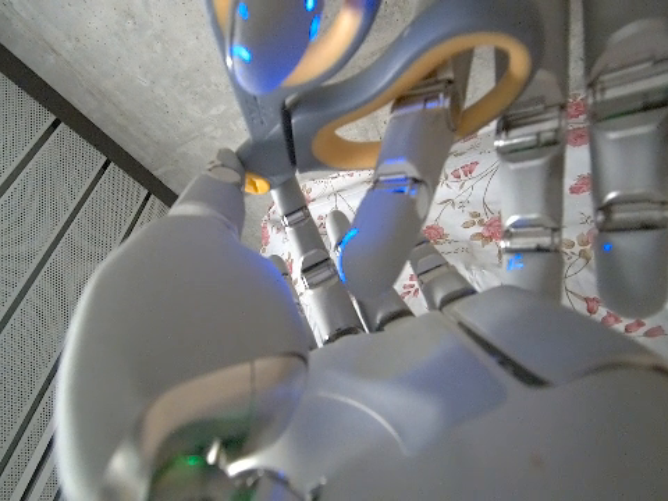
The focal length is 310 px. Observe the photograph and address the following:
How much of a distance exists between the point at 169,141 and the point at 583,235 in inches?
51.72

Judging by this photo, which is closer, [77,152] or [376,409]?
[376,409]

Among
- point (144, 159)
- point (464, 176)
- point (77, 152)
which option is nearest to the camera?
point (464, 176)

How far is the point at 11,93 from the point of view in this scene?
96.1 cm

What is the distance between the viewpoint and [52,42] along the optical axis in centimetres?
91.6

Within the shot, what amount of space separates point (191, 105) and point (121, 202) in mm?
536

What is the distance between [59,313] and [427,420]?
1369 mm

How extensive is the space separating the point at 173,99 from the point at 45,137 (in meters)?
0.51

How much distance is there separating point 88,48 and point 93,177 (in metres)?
0.44

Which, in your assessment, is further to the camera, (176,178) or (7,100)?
(176,178)

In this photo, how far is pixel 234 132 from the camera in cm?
111.9

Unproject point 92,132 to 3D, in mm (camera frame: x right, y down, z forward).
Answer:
(-989, -443, 1169)

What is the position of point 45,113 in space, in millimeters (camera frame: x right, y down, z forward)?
(-1073, -469, 1043)

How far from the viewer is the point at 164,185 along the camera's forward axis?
1441 millimetres

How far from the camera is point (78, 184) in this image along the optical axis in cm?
110.4

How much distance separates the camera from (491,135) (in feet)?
2.58

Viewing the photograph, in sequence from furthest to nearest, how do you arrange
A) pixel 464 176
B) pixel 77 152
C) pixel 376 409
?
pixel 77 152, pixel 464 176, pixel 376 409

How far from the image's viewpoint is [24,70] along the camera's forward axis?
3.244ft

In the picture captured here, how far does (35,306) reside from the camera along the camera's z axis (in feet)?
3.05

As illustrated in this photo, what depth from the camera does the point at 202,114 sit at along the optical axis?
1072 millimetres

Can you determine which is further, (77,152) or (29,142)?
(77,152)

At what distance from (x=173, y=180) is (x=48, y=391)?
90.6 cm

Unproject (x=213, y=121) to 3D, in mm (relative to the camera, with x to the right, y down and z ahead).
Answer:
(-441, -430, 1090)
